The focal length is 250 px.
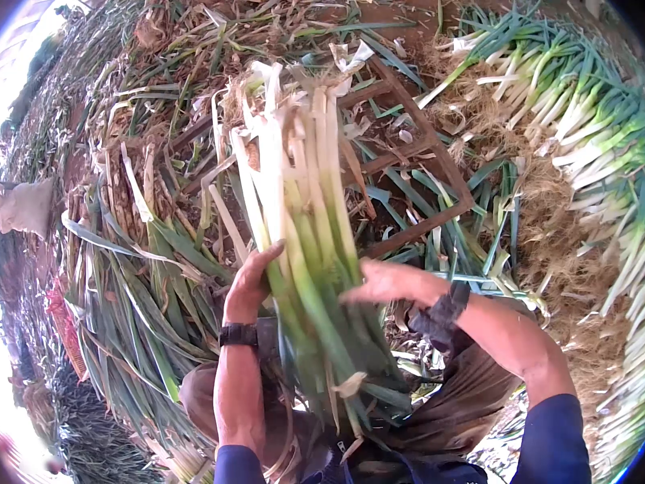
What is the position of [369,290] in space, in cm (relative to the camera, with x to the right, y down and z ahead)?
(7.2, 7.4, 37.0)

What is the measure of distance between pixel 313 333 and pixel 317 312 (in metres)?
0.039

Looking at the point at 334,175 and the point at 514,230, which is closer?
the point at 334,175

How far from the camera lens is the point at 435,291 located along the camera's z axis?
0.309 m

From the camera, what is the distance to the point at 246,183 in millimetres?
458

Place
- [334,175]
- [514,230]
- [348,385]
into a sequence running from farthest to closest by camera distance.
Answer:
[514,230], [334,175], [348,385]

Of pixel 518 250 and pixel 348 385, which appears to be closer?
pixel 348 385

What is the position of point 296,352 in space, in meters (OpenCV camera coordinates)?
(-0.046, 0.199, 0.413)

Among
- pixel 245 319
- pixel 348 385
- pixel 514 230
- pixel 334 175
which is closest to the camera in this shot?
pixel 348 385

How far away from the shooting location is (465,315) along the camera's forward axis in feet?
0.896

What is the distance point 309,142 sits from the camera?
0.503 metres

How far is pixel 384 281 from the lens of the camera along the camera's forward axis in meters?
0.355

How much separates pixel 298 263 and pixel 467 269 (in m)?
0.578

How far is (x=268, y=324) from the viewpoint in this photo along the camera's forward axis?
0.376 m

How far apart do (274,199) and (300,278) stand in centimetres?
14.9

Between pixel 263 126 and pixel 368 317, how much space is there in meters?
0.414

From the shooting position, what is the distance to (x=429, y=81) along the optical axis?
78.3cm

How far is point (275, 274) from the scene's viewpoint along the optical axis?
1.409ft

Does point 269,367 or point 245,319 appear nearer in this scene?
point 245,319

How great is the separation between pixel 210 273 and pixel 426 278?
434mm

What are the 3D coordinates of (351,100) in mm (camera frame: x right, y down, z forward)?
(71, -341, 524)

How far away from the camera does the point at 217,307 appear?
48.6cm

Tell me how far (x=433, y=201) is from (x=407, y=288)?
55.9 cm
